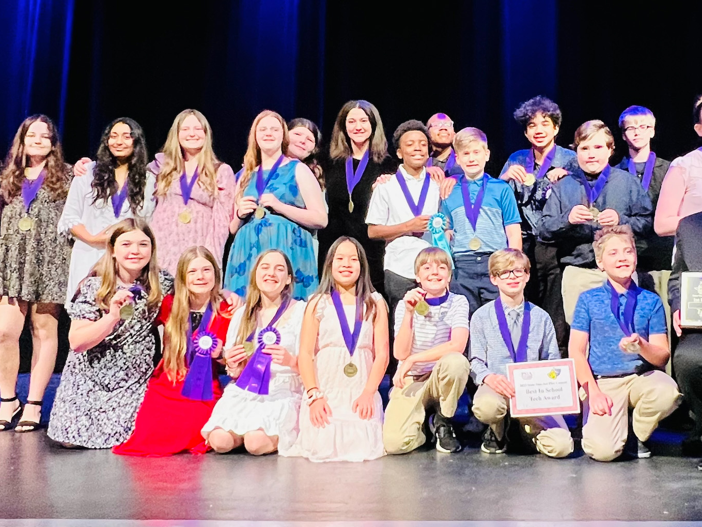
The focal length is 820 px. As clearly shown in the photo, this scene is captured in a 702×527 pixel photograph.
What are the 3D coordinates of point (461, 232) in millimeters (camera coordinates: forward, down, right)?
(4024, -154, 548)

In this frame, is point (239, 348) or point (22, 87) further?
point (22, 87)

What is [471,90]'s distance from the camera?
20.7 feet

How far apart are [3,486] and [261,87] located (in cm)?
419

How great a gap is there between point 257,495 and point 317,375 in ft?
3.01

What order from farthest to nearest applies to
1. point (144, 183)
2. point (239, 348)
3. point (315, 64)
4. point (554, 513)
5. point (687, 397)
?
point (315, 64) > point (144, 183) > point (239, 348) > point (687, 397) > point (554, 513)

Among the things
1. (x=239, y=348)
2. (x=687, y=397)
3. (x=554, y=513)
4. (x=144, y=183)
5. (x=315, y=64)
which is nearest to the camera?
(x=554, y=513)

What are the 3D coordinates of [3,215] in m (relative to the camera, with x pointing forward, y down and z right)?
(4.28, -0.24, -1.73)

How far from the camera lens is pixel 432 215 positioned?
4.01 metres

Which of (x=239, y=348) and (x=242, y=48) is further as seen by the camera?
(x=242, y=48)

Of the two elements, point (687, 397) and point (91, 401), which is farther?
point (91, 401)

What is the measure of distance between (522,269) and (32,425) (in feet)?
8.33

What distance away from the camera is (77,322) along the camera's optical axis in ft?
12.3

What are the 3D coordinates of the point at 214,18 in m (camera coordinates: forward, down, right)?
(6.72, -1.97, -1.09)

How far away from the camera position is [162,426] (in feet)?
12.0

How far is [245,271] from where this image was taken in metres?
4.06

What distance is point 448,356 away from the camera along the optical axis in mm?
3501

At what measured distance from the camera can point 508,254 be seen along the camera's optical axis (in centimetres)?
352

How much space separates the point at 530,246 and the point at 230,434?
5.93 feet

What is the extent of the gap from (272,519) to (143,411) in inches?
58.7

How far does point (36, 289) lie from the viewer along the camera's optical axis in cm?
424

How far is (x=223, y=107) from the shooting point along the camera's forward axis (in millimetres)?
6608

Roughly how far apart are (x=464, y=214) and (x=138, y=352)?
5.51 ft
